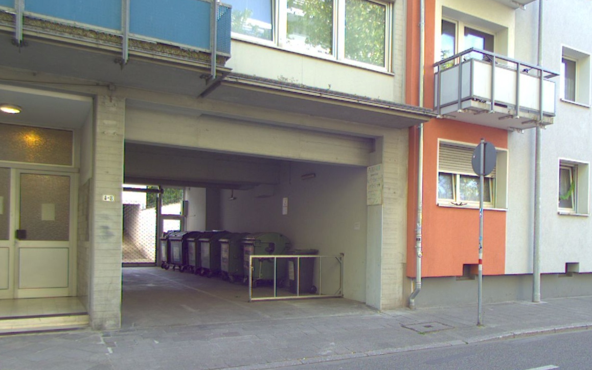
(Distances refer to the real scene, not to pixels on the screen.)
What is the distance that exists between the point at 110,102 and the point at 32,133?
2720 mm

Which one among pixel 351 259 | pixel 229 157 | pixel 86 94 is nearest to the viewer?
pixel 86 94

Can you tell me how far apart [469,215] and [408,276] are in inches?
80.5

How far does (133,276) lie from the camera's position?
48.5 feet

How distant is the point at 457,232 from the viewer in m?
10.7

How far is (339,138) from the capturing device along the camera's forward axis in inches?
407

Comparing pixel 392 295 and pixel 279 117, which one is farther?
pixel 392 295

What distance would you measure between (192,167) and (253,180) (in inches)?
86.8

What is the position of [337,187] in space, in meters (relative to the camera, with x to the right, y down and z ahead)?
(0.98, 0.07, 11.75)

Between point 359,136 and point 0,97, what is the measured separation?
6.33 m

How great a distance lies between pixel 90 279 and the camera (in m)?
7.52

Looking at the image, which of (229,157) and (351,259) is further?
(229,157)

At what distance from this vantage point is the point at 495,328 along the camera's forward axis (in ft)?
26.6

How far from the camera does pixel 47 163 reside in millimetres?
9638

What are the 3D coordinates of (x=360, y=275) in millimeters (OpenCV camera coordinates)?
(1409, 1882, 10722)

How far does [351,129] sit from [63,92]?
16.3 feet

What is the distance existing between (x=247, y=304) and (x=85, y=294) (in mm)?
2983

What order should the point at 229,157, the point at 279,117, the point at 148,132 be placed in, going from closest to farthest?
the point at 148,132
the point at 279,117
the point at 229,157

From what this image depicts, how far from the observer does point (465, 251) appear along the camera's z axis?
10.8 metres

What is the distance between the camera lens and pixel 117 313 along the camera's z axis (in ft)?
27.1

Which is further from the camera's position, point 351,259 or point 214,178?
point 214,178

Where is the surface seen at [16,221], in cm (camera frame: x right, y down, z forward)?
(-500, 65, 933)

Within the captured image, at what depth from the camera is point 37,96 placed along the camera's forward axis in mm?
7971
